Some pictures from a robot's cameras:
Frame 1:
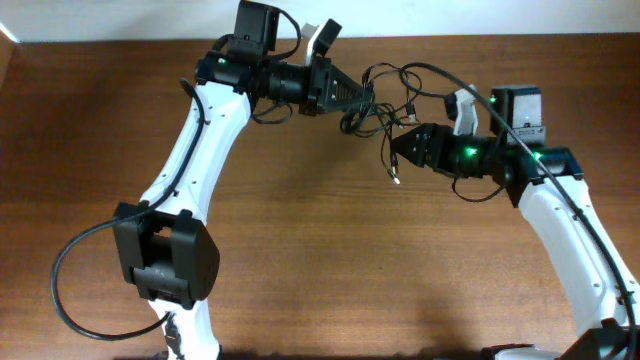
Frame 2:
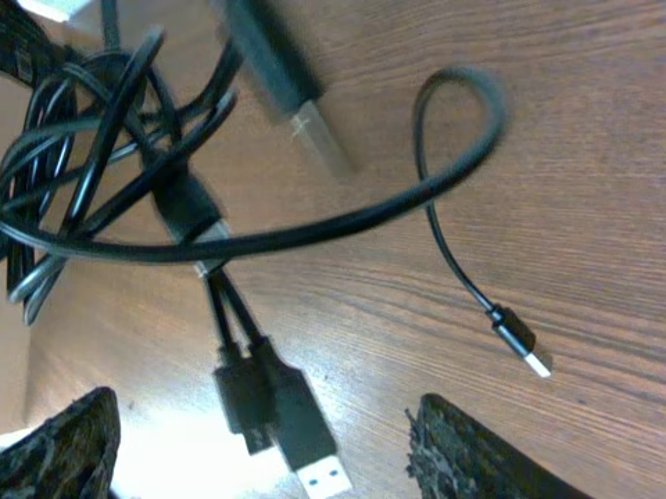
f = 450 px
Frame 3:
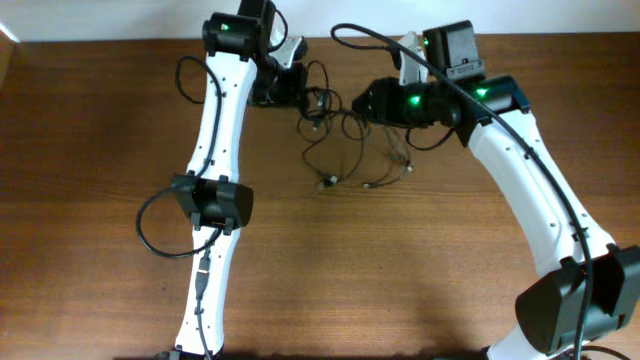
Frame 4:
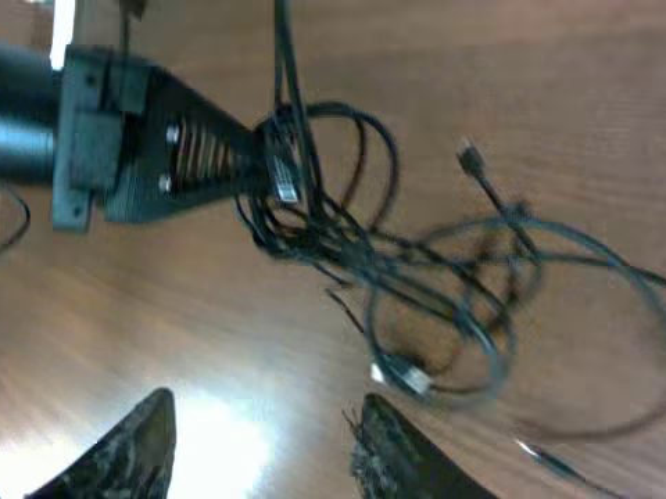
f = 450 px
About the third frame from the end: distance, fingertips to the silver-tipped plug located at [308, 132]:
0.315 meters
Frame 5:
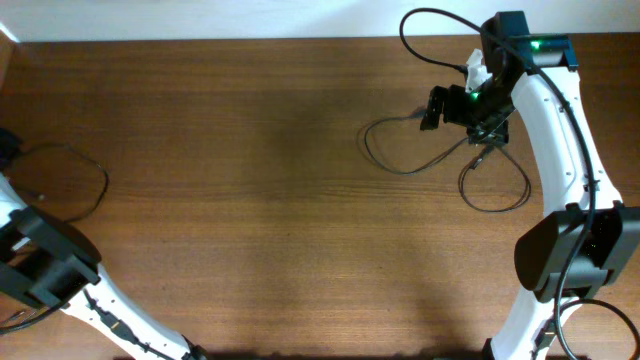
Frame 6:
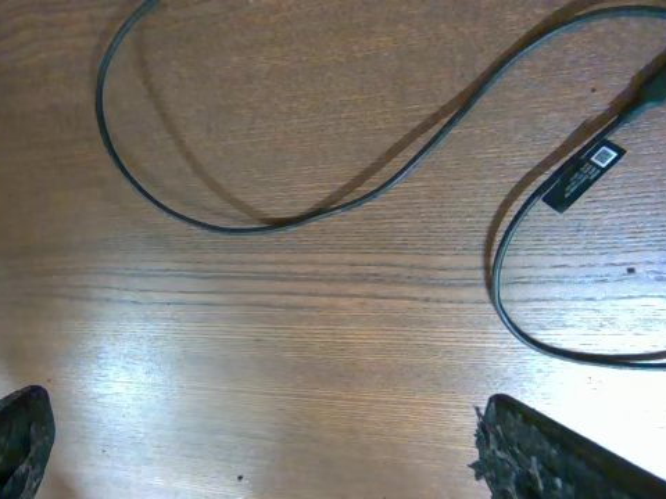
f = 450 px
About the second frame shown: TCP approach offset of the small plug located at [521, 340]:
0.134 meters
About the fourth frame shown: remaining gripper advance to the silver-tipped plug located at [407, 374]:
0.182 meters
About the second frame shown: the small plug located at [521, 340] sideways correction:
right: 0.138 meters
